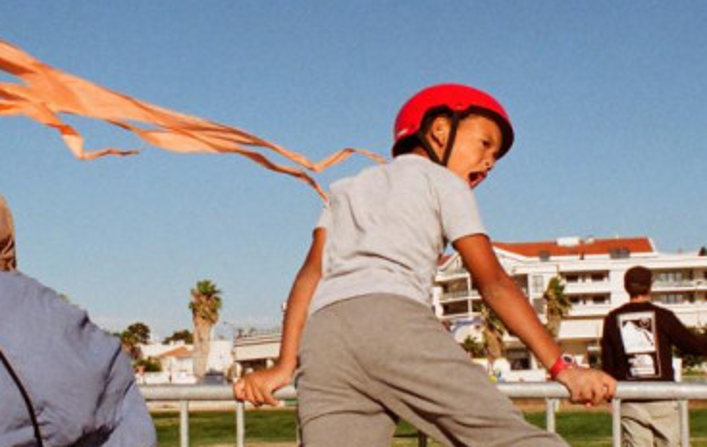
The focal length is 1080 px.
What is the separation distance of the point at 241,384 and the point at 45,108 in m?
1.35

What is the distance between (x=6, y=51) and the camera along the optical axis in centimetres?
399

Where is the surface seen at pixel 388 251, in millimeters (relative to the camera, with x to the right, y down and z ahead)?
(101, 81, 3117)

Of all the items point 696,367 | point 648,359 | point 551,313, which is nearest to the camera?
point 648,359

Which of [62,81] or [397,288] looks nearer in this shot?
[397,288]

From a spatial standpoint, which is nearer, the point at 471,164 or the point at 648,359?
the point at 471,164

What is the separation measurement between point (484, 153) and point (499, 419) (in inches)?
36.3

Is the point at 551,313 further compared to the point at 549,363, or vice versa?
the point at 551,313

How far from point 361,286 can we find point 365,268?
0.18 feet

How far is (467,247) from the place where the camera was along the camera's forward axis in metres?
3.07

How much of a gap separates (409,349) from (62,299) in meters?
0.93

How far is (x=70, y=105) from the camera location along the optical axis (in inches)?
158

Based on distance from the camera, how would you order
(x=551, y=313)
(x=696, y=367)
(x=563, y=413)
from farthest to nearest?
(x=551, y=313) > (x=696, y=367) > (x=563, y=413)

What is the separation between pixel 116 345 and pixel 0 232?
0.42 metres

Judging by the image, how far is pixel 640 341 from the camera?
8242 millimetres

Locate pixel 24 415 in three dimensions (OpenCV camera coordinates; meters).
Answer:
(-0.80, 0.47, 2.65)

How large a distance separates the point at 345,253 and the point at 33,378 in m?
0.96

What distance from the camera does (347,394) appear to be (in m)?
3.07

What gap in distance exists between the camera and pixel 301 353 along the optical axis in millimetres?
3133

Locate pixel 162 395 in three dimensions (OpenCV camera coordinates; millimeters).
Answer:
(-595, 541, 3407)

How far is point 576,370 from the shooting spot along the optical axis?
123 inches

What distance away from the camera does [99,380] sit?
275 centimetres

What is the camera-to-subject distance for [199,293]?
7602 cm
